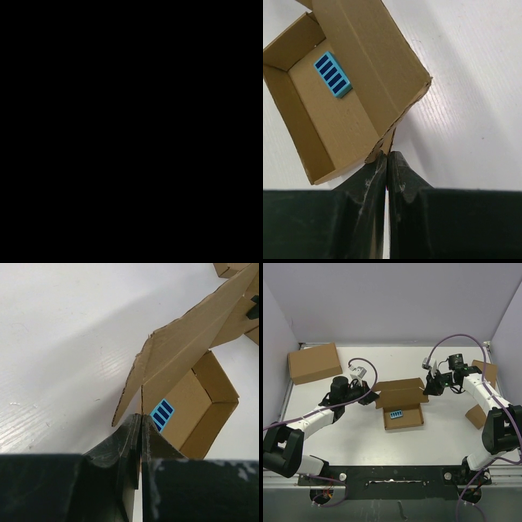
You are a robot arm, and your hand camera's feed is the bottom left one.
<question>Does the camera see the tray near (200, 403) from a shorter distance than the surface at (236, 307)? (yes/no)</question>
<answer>no</answer>
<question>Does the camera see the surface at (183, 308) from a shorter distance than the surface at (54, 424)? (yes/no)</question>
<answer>no</answer>
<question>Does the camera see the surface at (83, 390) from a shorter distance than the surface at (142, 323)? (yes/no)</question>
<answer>yes</answer>
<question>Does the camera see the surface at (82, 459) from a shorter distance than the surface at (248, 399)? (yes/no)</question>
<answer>yes</answer>
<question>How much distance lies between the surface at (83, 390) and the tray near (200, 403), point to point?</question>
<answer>190 mm</answer>
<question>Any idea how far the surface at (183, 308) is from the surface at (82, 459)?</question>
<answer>406 mm</answer>
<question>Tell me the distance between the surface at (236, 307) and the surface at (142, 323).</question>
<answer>148 mm</answer>
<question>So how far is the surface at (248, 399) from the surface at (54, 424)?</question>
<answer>371 mm</answer>
